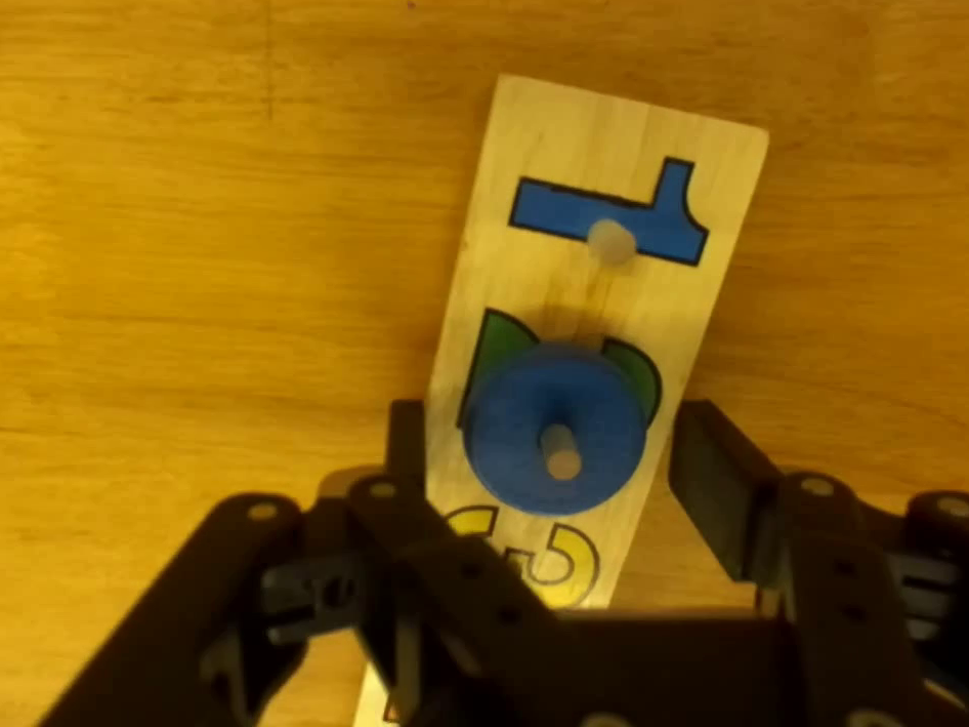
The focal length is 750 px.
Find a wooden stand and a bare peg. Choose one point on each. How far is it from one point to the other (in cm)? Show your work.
Wooden stand: at (629, 121), depth ~ 14.4 cm
Bare peg: at (611, 243), depth ~ 15.0 cm
Gap in the image plane ~ 2.3 cm
Depth gap = 15.0 - 14.4 = 0.6 cm
Distance = sqrt(gap in the image plane**2 + depth gap**2) = sqrt(2.3**2 + 0.6**2) = 2.4 cm
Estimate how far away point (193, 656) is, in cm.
8.5
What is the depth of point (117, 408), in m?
0.178
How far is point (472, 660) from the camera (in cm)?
8.1
